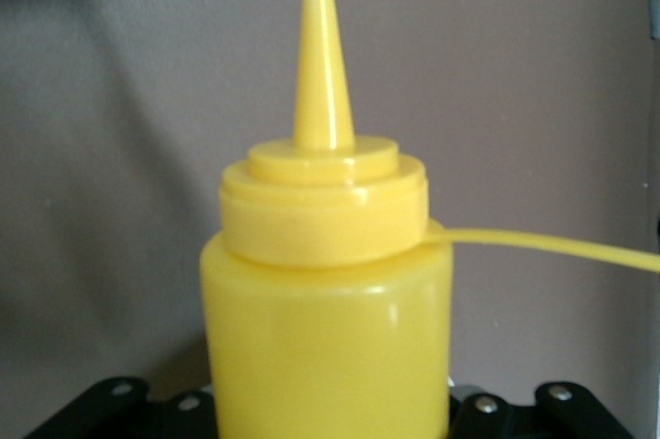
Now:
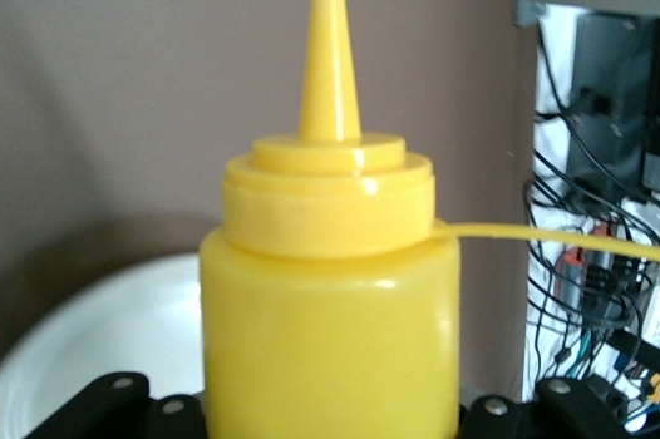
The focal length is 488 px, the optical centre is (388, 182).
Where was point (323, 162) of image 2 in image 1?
moved
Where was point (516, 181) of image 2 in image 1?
[651, 214]
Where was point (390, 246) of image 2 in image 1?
moved
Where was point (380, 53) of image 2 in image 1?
[520, 84]
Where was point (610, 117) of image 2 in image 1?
out of view
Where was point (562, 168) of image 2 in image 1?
out of view
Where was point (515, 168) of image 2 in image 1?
[649, 200]
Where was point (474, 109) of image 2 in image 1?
[611, 138]
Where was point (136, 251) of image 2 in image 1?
hidden
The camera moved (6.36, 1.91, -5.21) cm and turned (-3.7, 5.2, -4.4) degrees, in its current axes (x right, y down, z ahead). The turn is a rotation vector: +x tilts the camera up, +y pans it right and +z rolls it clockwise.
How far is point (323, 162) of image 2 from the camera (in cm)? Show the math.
Match in image 1: it moved, so can't triangulate
Estimated depth: about 8.3 cm
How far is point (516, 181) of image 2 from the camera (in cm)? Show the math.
Match in image 1: (651, 214)
Lens distortion: small
Without the rotation = (651, 214) rotated by (3.7, -5.2, 4.4) degrees = (594, 199)
Shift in x = 594 - 516 = 78 px
Pixels from centre = 594 - 388 = 206 px
Depth = (focal length * move right - pixels from centre * move ahead) / shift = (488 * 6.36 - 206 * (-5.21)) / 78 = (3103.68 - (-1073.26)) / 78 = 4176.94 / 78 = 53.6 cm
